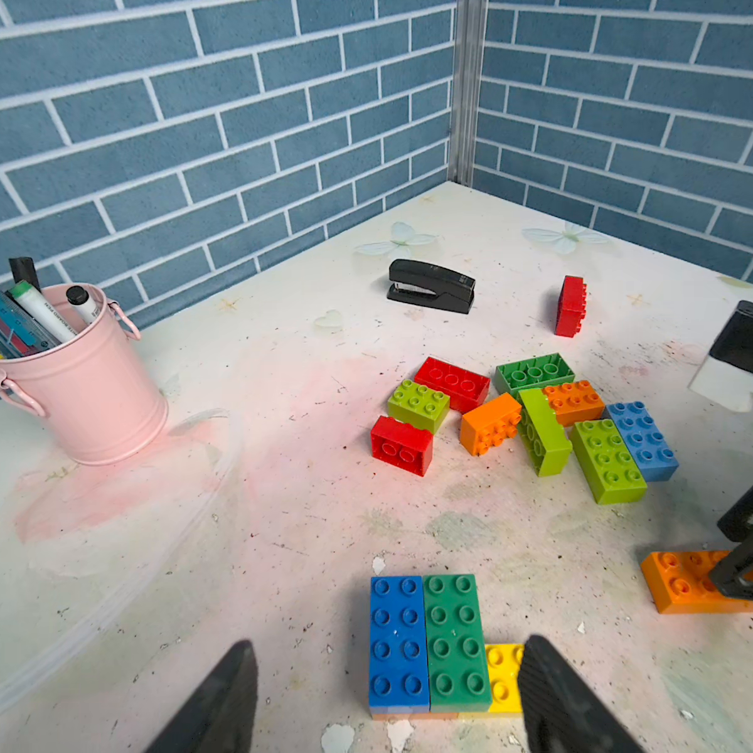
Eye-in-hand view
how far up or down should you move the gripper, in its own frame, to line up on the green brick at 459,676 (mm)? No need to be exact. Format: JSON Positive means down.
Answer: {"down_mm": 134}
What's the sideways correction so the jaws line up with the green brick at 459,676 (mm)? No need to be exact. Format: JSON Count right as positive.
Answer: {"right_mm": 37}
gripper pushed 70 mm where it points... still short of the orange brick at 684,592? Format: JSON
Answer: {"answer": true}
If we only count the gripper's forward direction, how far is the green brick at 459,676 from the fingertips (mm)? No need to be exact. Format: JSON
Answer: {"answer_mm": 76}
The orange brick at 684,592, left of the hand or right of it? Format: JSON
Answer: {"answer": "right"}
